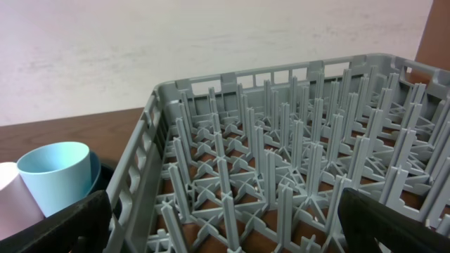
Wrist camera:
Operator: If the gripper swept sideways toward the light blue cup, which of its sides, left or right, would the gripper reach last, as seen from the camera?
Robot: left
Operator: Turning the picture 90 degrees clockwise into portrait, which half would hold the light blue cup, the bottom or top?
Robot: top
